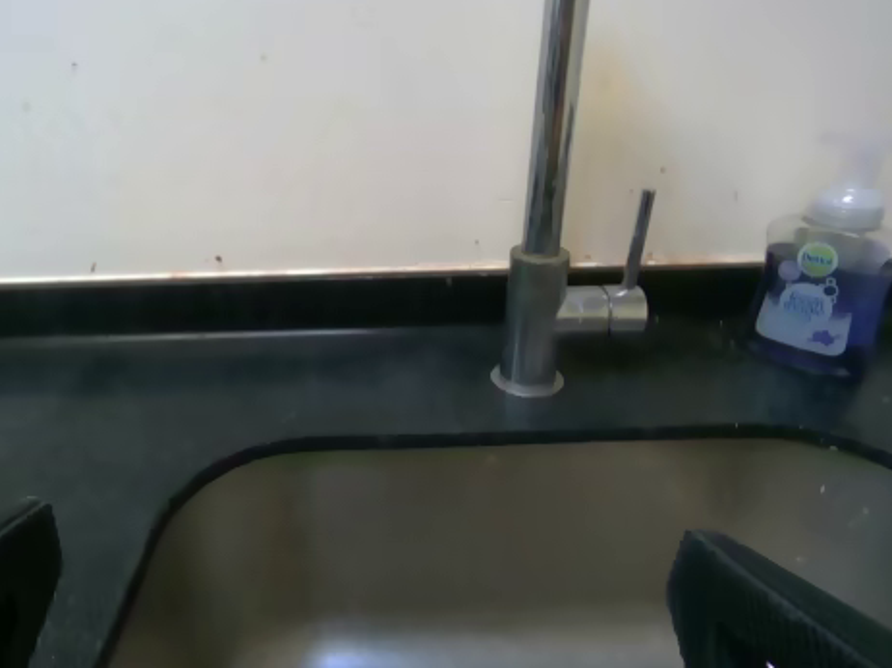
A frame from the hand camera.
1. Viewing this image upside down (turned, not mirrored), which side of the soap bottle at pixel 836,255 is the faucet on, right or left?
Right
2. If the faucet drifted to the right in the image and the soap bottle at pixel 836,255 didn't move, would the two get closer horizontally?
Yes
